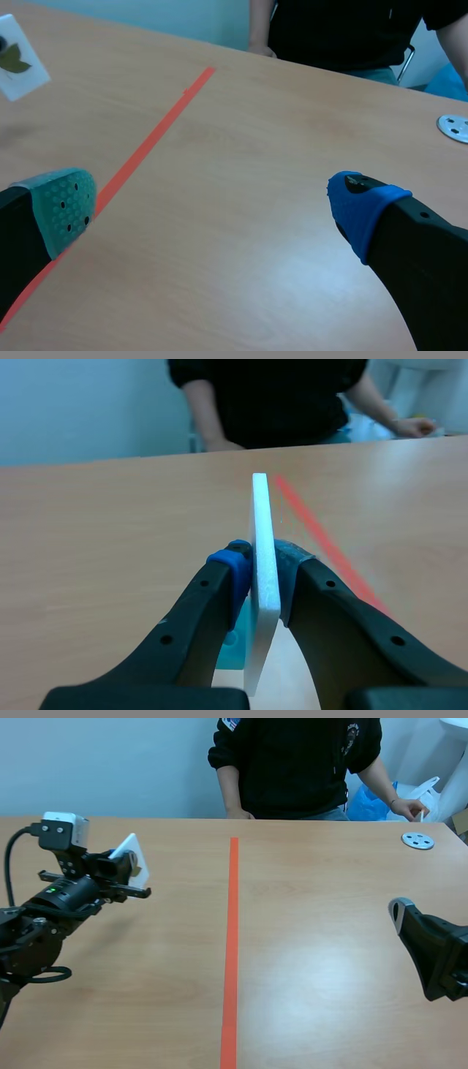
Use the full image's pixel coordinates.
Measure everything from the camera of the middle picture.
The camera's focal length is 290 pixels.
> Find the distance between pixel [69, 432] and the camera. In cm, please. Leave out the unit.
72.5
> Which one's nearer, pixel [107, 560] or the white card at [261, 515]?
white card at [261, 515]
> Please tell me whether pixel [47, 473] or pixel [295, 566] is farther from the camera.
pixel [47, 473]
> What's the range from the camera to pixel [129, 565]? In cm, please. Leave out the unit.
29.6
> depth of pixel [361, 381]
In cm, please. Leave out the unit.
77.9
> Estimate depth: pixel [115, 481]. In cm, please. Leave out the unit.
40.9
